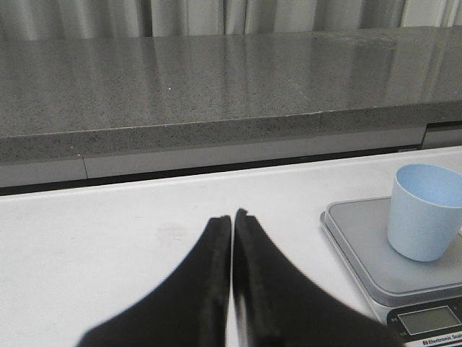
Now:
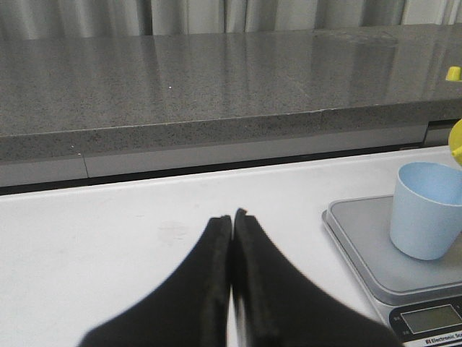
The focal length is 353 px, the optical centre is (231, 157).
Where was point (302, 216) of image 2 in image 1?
[301, 217]
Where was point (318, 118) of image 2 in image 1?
[317, 119]
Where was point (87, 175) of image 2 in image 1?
[87, 176]
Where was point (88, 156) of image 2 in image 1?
[87, 157]
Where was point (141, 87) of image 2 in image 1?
[141, 88]
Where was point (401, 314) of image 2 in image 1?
[398, 316]
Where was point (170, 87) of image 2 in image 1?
[169, 89]
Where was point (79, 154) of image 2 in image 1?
[79, 155]
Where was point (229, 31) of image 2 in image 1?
[228, 32]
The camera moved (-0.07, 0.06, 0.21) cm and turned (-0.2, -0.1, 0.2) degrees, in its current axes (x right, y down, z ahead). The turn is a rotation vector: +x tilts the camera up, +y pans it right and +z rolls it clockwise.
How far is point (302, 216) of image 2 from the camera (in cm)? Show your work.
Match in image 1: (301, 217)
Lens distortion: small
Corrected for the turn = (301, 217) rotated by (0.2, 0.1, -0.2) degrees = (302, 216)
Parallax in x = 302 - 302 = 0 px, too small to triangulate
Depth ≈ 49.0 cm
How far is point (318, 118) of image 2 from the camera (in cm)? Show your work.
Match in image 1: (317, 119)
Lens distortion: small
Corrected for the turn = (317, 119) rotated by (0.2, 0.1, -0.2) degrees = (318, 117)
Parallax in y = 117 - 118 = -1 px, too small to triangulate
Depth ≈ 56.7 cm
